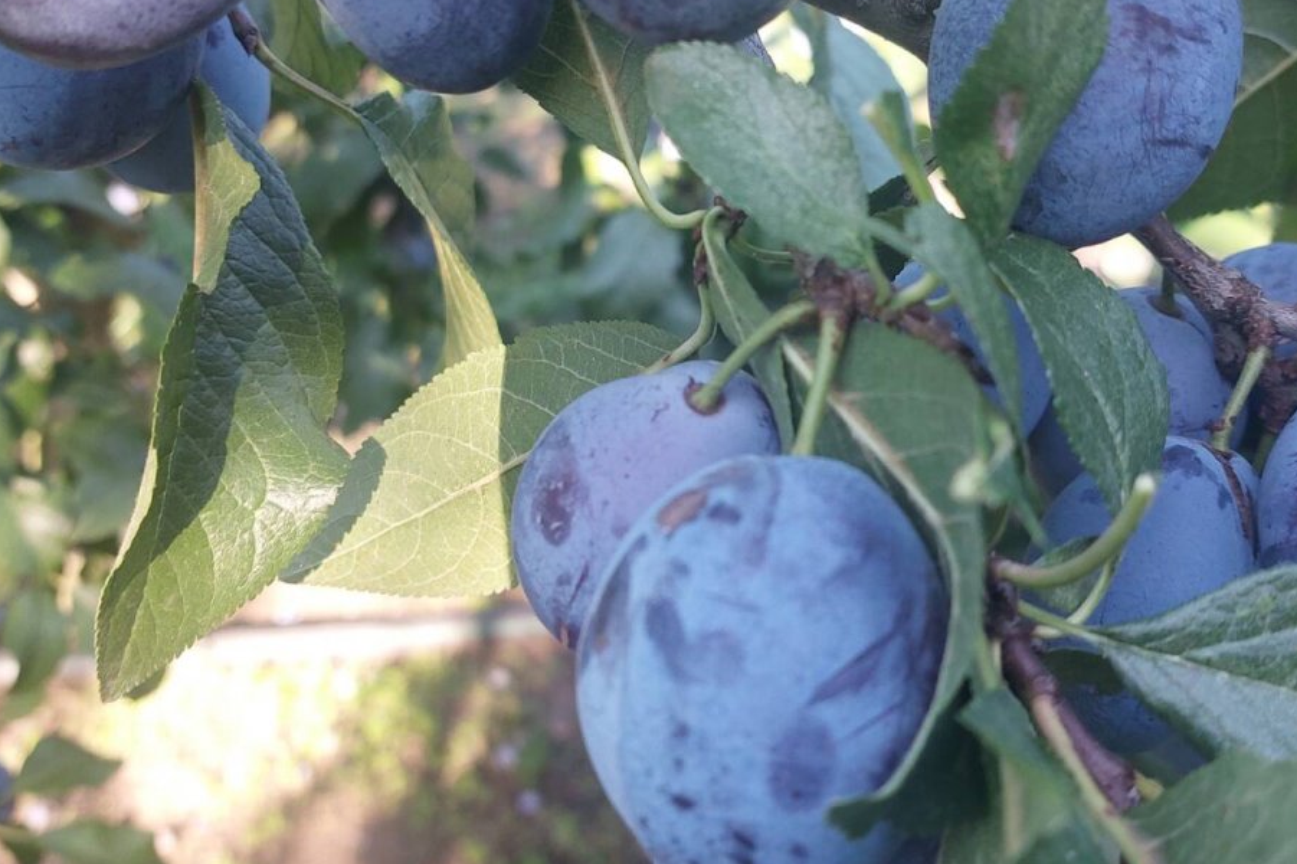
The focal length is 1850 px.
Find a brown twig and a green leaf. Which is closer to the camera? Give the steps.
Brown twig: at (1061, 713), depth ~ 17.1 cm
Green leaf: at (228, 419), depth ~ 22.2 cm
Depths: 17.1 < 22.2
Answer: brown twig
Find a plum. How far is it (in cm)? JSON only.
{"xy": [759, 677], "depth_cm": 16.1}
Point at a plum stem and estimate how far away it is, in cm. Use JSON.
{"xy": [1090, 552], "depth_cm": 17.1}
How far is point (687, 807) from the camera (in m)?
0.163
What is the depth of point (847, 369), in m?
0.189
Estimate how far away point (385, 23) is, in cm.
19.5
